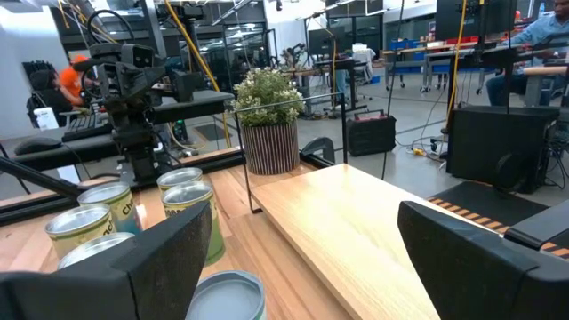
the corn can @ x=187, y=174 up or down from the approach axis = down
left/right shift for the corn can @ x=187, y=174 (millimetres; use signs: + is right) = -161
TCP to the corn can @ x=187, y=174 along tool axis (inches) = 12
